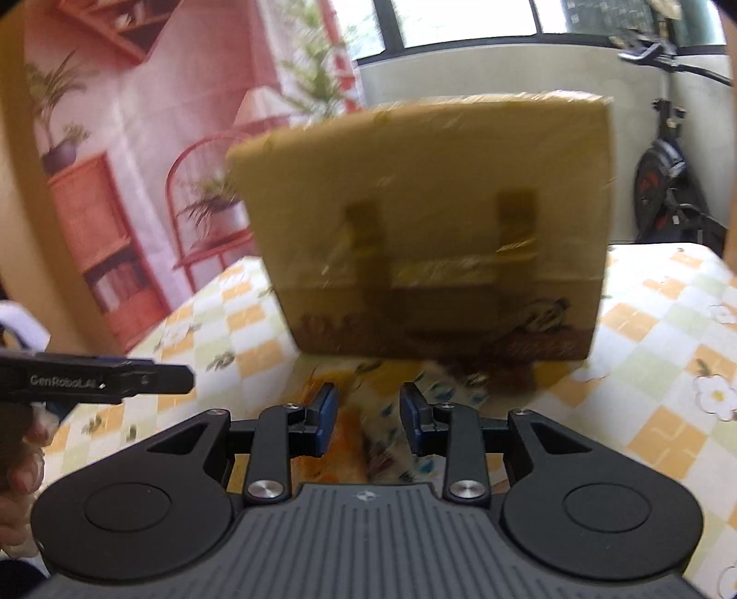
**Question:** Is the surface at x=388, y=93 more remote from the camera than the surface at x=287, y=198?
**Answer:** yes

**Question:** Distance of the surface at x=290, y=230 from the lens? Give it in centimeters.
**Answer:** roughly 28 cm

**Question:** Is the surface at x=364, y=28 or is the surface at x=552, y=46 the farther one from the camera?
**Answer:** the surface at x=364, y=28

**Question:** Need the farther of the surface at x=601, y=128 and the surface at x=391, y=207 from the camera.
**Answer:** the surface at x=391, y=207

